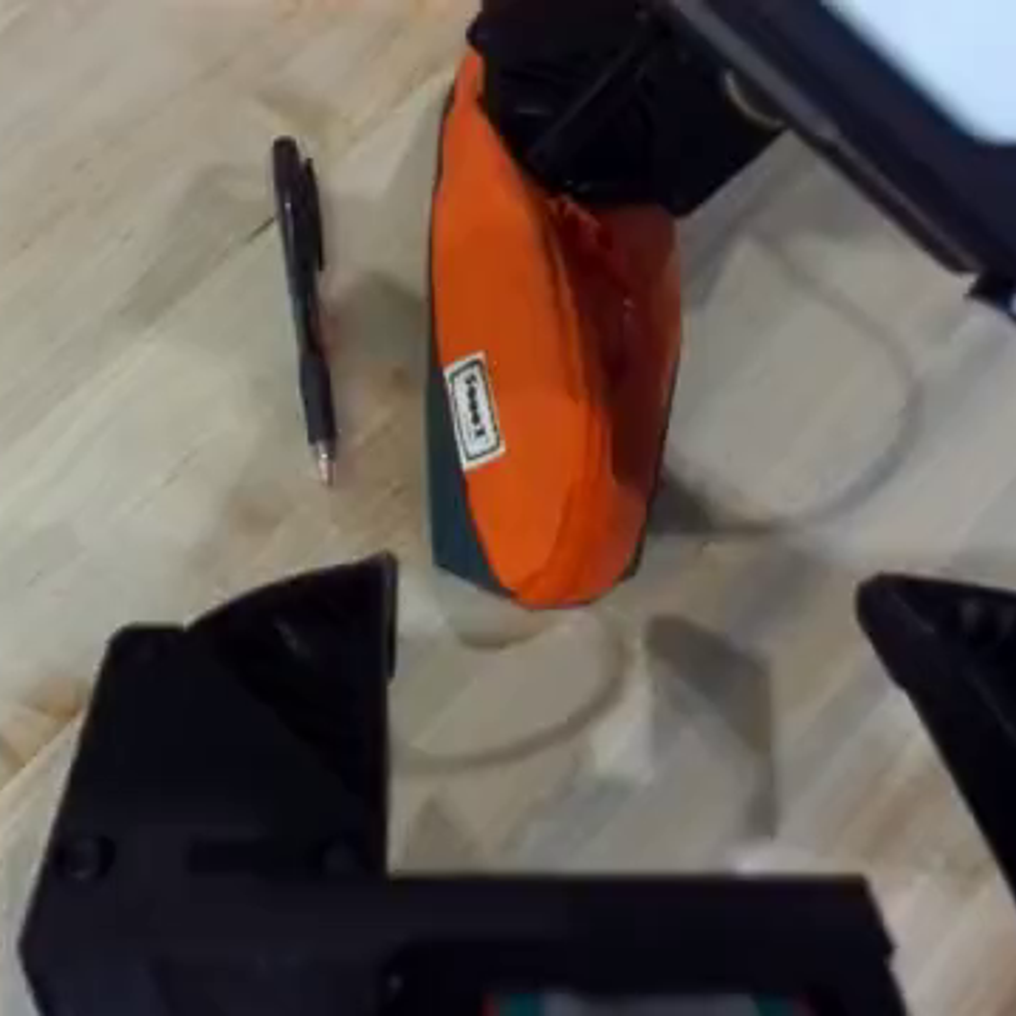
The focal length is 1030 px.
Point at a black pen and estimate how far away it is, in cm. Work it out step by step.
Pixel: (292, 170)
Opposite edges: (290, 141), (330, 480)
Apparent size = √((330 − 290)² + (480 − 141)²) = 341 px
Physical size ≈ 13.8 cm
Distance from the camera = focal length × physical size / apparent size = 1030 × 13.8 / 341 = 41.7 cm
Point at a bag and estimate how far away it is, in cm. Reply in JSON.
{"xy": [551, 269], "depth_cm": 32.5}
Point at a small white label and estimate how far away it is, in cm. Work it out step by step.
Pixel: (469, 379)
Opposite edges: (463, 359), (484, 464)
Apparent size = √((484 − 463)² + (464 − 359)²) = 107 px
Physical size ≈ 3.9 cm
Distance from the camera = focal length × physical size / apparent size = 1030 × 3.9 / 107 = 37.5 cm
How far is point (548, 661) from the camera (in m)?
0.379
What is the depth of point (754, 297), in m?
0.416
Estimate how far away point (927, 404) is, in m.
0.411
